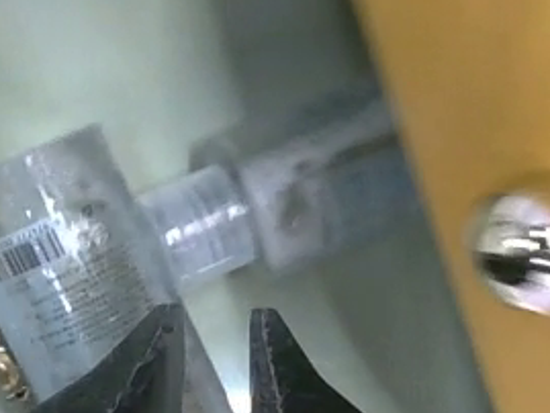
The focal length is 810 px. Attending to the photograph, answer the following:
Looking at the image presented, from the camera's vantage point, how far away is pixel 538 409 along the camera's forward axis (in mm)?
160

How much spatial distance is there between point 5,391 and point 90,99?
8.9 centimetres

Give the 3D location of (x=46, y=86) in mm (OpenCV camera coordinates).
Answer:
(-64, -33, 222)

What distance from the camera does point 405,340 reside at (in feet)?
0.80

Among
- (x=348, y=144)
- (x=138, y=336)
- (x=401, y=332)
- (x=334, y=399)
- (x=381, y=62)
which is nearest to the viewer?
(x=334, y=399)

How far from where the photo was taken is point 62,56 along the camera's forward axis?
0.22 m

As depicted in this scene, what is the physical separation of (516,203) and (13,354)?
4.21 inches

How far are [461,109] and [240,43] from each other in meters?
0.09

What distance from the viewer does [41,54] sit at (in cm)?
22.0

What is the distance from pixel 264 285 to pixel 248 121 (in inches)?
1.80

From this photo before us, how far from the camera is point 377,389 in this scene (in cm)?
24.5

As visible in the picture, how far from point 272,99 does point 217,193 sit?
0.03 m

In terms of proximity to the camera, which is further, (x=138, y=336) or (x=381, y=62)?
(x=381, y=62)

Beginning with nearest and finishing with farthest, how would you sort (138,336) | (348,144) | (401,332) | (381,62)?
(138,336) < (381,62) < (348,144) < (401,332)

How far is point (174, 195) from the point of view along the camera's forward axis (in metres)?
0.20

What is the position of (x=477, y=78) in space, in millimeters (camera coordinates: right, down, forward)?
(33, -21, 131)

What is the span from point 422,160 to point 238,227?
60 mm

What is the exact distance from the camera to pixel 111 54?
21.9 centimetres

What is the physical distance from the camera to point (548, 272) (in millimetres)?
125

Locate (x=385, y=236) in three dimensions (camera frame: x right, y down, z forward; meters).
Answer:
(0.032, 0.009, 0.237)

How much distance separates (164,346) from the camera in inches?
5.09

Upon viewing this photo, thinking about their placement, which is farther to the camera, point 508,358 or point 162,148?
point 162,148
